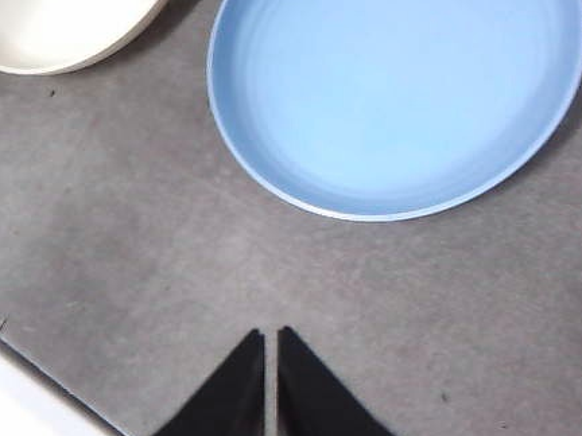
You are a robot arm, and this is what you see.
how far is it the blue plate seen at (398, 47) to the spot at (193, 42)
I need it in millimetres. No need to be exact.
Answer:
The distance is about 133 mm.
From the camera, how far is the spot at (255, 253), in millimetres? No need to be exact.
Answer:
Close to 345 mm.
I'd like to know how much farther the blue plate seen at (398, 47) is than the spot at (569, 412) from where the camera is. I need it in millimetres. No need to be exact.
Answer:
The gap is 60 mm.
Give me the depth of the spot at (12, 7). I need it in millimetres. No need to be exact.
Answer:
Somewhere near 434 mm.
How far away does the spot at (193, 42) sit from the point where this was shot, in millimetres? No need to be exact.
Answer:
Roughly 389 mm from the viewpoint.
